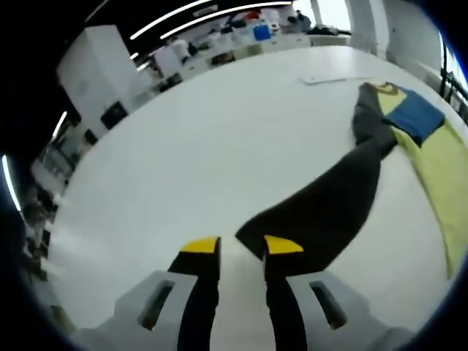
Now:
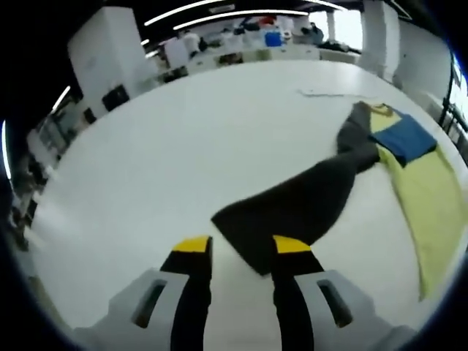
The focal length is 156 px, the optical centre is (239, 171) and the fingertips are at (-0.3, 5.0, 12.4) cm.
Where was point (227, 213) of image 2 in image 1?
[255, 223]
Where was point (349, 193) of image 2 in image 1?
[377, 183]
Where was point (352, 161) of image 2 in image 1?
[375, 148]
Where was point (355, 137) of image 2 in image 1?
[370, 122]
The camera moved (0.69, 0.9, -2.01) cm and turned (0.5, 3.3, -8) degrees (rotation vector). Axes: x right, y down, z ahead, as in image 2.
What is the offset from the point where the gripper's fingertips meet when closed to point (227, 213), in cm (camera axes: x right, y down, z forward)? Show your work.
In image 1: (255, 223)
Lens distortion: too large to triangulate
Estimated depth ≈ 16.6 cm
Right of the camera ≈ -1.4 cm
Down from the camera ≈ 4.6 cm
Offset = (right, down, depth) − fingertips = (-1.4, 4.6, 16.6) − (-0.3, 5.0, 12.4) = (-1.1, -0.4, 4.2) cm
Between the fingers? no
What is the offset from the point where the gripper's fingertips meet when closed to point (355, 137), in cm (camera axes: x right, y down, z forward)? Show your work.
In image 1: (370, 122)
Lens distortion: too large to triangulate
Estimated depth ≈ 19.6 cm
Right of the camera ≈ 18.7 cm
Down from the camera ≈ -5.5 cm
Offset = (right, down, depth) − fingertips = (18.7, -5.5, 19.6) − (-0.3, 5.0, 12.4) = (19.0, -10.5, 7.2) cm
Between the fingers? no
